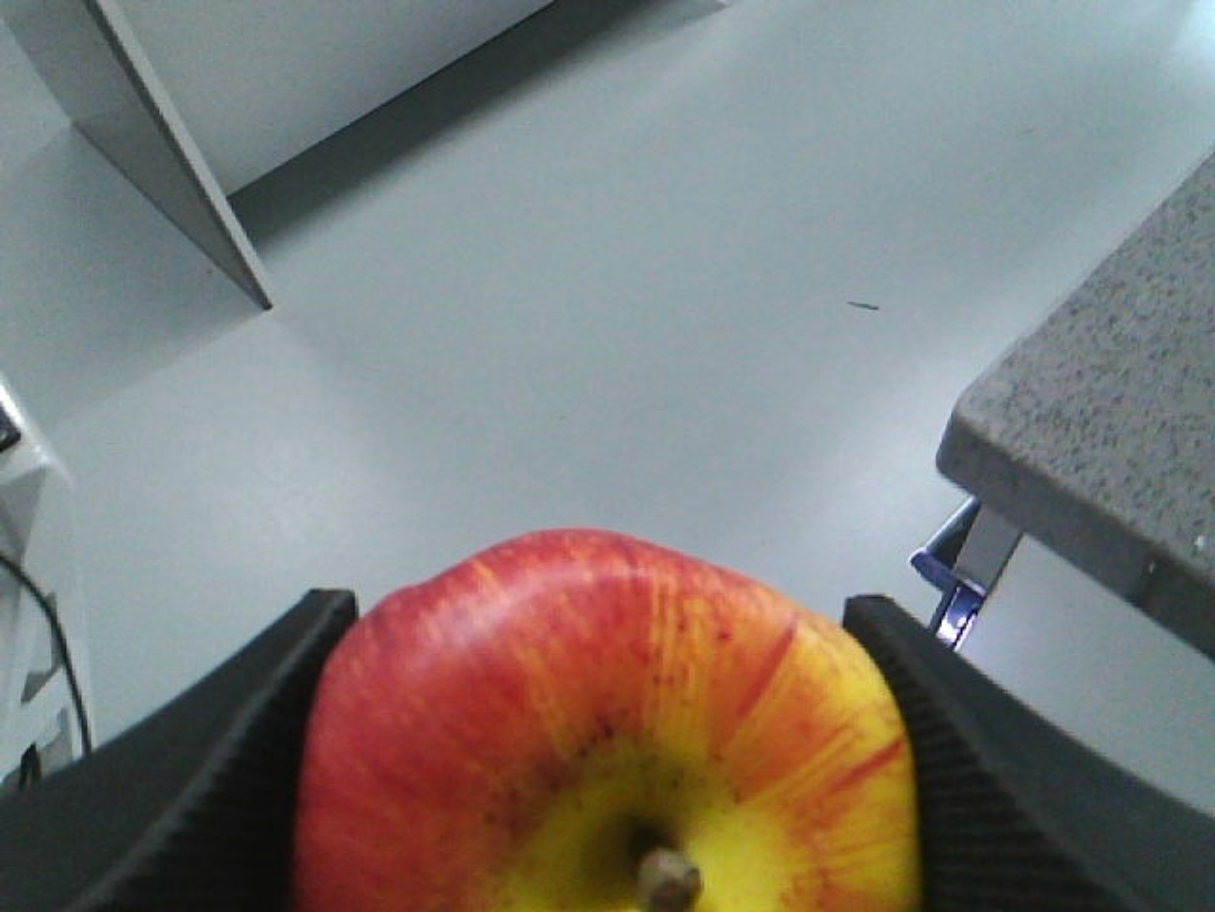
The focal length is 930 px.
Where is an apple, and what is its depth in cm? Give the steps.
Position in the image: (589, 721)
Edges: (310, 721), (900, 721)
Size in the image = 900 − 310 = 590 px
Actual size ≈ 5.8 cm
Distance from the camera = focal length × actual size / size in the image = 930 × 5.8 / 590 = 9.1 cm
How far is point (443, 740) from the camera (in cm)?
8.8
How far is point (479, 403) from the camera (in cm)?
138.9
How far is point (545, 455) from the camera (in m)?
1.319
